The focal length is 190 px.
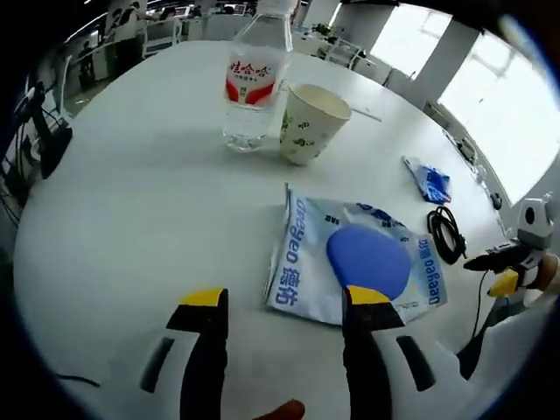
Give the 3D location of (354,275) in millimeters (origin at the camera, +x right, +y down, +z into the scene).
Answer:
(61, 59, 147)

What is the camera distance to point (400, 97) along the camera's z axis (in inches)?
31.78

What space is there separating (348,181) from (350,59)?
10.892 feet

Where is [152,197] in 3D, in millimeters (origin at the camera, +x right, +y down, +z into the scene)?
(-128, -10, 145)

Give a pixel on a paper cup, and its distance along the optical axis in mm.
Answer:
(308, 121), 156 mm

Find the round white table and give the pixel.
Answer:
[131,201]

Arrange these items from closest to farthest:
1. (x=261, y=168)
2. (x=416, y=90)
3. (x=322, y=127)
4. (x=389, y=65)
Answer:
(x=322, y=127) → (x=261, y=168) → (x=416, y=90) → (x=389, y=65)

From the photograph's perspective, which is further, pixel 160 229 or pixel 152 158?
pixel 152 158

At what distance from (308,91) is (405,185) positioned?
0.220 m

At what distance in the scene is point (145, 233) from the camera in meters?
0.127

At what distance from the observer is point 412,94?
100.1cm

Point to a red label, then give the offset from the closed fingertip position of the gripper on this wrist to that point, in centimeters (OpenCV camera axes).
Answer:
(254, 79), offset (-2.3, -15.7, 0.1)

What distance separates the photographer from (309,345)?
116 millimetres

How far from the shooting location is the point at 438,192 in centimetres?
28.5

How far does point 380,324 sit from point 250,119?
190 mm

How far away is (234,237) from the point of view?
0.150 m

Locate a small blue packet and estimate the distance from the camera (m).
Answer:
[429,182], 0.290 m

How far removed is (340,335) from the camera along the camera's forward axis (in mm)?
124

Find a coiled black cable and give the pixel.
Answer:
(446, 232)

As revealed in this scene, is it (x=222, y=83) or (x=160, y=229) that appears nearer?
(x=160, y=229)

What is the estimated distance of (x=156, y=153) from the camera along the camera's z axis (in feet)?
0.559

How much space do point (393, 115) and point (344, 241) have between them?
1.789 ft
